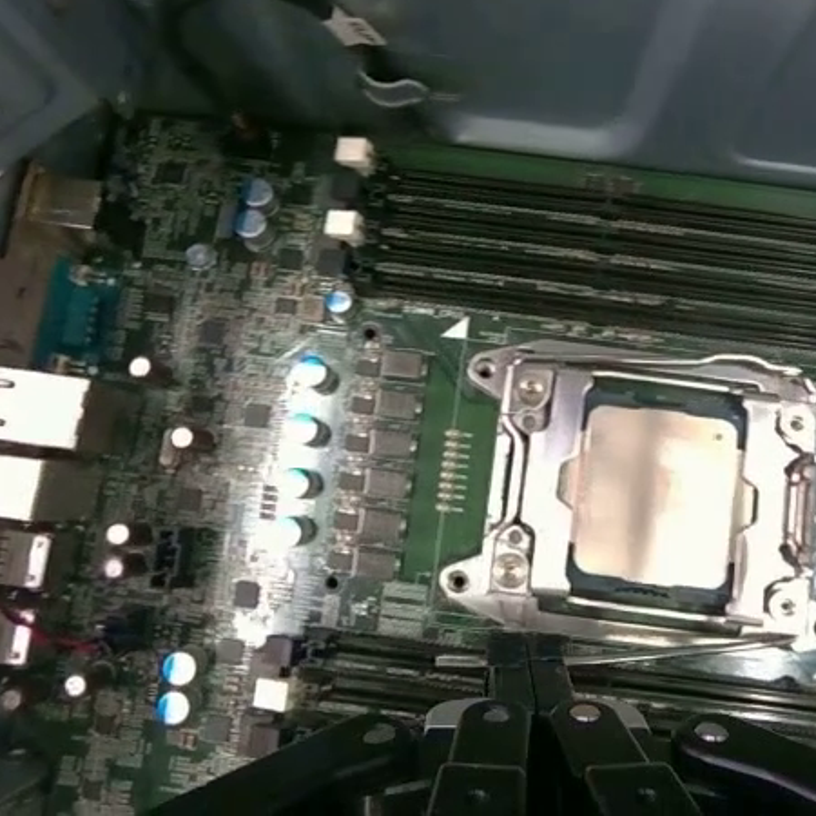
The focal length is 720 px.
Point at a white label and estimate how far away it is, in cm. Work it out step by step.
Location: (356, 31)
Edges: (328, 19), (382, 46)
Apparent size = sqrt((382 - 328)^2 + (46 - 19)^2) = 60 px
Physical size ≈ 1.3 cm
Distance = focal length * physical size / apparent size = 720 * 1.3 / 60 = 15.6 cm
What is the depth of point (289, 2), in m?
0.153
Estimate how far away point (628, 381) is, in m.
0.188
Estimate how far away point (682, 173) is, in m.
0.203
